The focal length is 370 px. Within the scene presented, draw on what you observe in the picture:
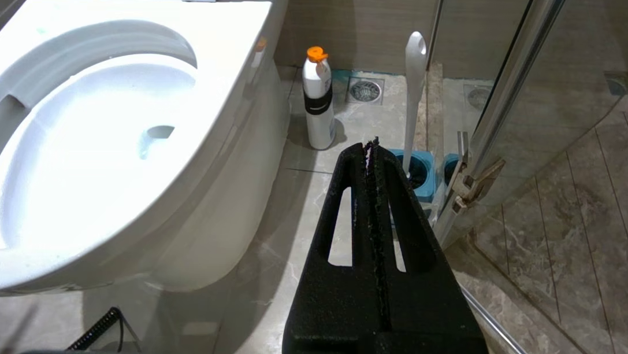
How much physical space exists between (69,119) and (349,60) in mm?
706

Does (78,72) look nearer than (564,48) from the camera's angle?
No

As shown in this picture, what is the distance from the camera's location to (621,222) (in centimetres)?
74.0

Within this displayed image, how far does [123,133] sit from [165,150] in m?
0.29

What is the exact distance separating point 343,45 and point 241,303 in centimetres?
70.5

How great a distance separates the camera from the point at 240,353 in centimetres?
70.2

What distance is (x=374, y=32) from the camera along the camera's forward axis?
3.144ft

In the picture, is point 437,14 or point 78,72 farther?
point 437,14

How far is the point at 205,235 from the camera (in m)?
0.66

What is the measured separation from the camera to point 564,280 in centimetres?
68.2

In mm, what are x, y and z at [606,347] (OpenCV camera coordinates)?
(512, 299, 619)

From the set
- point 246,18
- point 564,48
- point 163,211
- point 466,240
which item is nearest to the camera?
point 564,48

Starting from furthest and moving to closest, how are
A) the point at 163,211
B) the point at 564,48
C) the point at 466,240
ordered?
the point at 466,240
the point at 163,211
the point at 564,48

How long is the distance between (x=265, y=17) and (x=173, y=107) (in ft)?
0.80

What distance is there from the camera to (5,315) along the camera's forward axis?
787mm

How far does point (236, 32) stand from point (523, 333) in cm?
67.9

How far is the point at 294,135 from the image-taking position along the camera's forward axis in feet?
3.13

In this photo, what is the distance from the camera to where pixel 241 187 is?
2.395ft

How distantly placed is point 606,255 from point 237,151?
740 millimetres

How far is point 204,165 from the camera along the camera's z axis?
460mm

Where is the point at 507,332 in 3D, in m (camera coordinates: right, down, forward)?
(0.334, 0.268, 0.620)

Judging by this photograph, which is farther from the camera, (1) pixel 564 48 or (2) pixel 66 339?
(2) pixel 66 339

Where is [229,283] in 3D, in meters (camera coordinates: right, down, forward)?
(-0.175, 0.221, 0.772)
